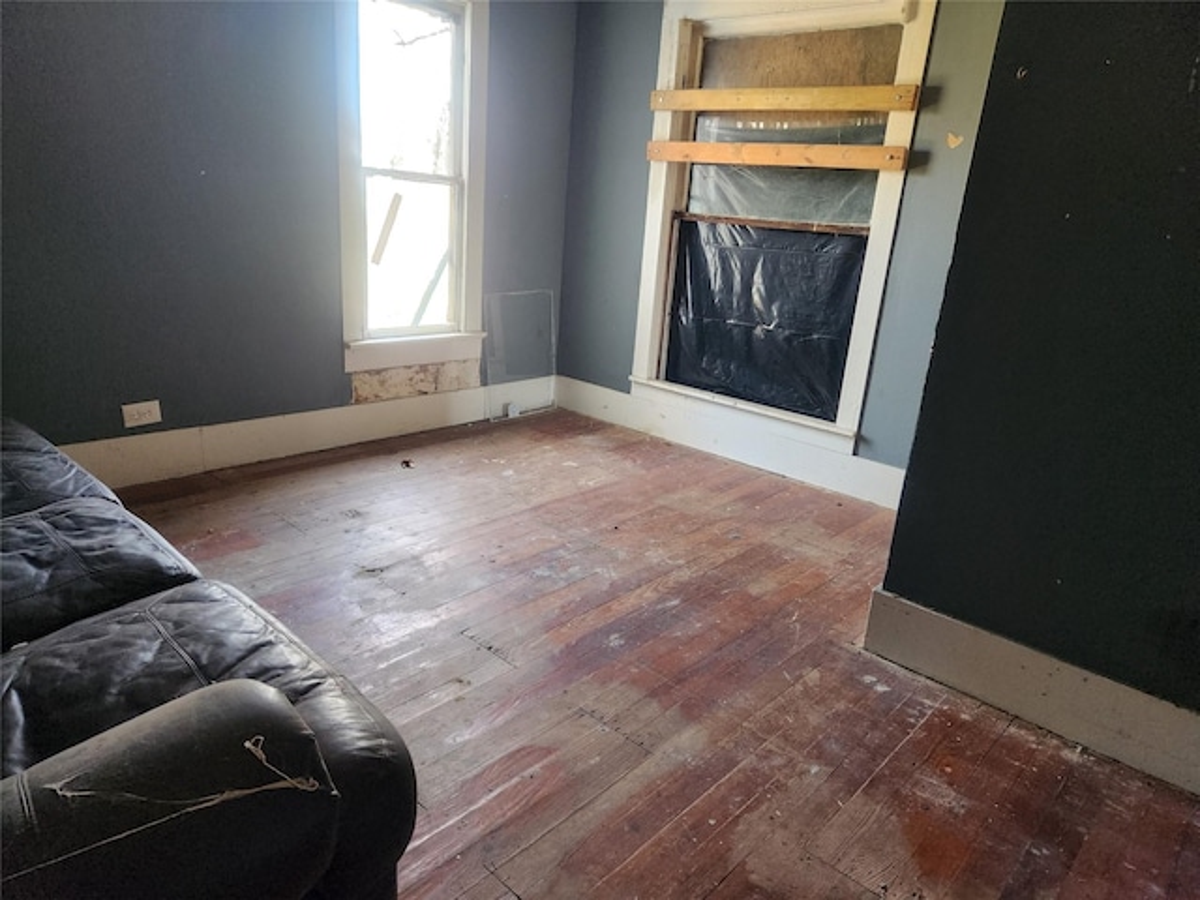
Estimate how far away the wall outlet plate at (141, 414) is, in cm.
314.1
